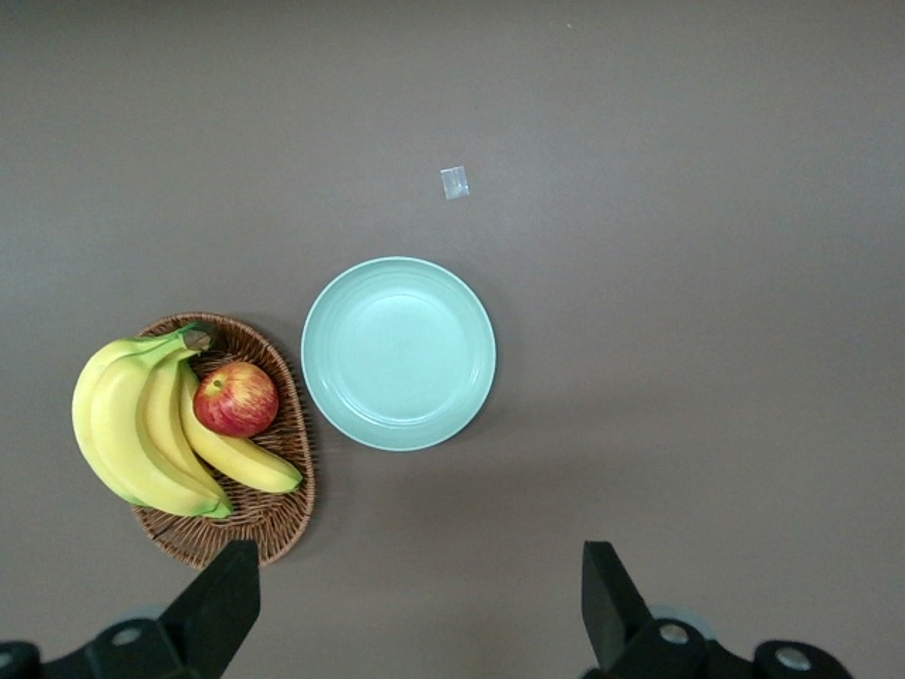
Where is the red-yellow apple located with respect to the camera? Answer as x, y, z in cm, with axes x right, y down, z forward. (-20.8, 5.1, 51.8)
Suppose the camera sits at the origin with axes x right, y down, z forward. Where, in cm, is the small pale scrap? (-0.2, -17.0, 55.3)
